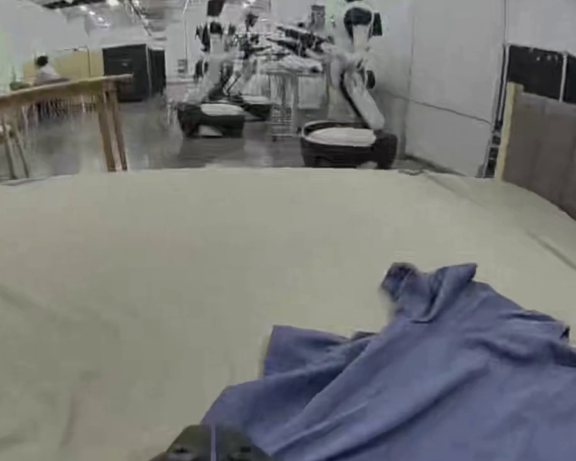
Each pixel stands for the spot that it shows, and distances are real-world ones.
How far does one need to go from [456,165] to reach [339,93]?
3.792ft

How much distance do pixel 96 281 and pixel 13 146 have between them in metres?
2.880

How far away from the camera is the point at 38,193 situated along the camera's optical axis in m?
0.813

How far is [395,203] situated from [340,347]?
59.9cm

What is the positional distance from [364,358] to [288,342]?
0.083 metres

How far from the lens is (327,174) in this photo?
1097 millimetres

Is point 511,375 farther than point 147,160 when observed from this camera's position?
No

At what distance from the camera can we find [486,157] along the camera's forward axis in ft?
8.741

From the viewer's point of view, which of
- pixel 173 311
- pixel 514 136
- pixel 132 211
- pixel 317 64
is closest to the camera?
pixel 173 311

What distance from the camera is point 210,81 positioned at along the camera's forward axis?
11.567ft

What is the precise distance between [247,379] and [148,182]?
0.713 metres

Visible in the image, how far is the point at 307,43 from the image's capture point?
221.5cm

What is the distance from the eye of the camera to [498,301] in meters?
0.490

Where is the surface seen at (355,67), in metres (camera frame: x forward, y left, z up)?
(2.356, -0.494, 1.113)

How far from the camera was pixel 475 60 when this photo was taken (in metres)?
2.523

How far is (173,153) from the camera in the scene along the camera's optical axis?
3.266 metres

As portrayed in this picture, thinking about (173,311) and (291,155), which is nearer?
(173,311)

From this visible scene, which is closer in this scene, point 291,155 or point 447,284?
point 447,284

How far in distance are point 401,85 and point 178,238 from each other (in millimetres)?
3349

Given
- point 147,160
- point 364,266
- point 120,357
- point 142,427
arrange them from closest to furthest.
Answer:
point 142,427 < point 120,357 < point 364,266 < point 147,160

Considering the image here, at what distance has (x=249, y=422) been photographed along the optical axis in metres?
0.278

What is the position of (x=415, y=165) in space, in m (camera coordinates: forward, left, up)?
(3.263, -1.194, 0.610)

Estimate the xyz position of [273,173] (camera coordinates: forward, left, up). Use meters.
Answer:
(1.058, 0.038, 0.166)
